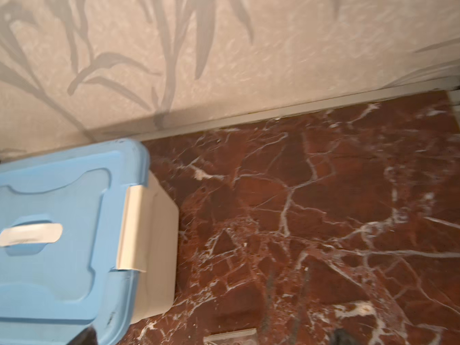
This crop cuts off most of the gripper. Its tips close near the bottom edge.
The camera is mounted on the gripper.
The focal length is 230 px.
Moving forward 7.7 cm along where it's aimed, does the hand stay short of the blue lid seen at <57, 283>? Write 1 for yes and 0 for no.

1

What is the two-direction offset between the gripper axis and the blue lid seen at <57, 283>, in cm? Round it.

left by 18 cm, down by 11 cm

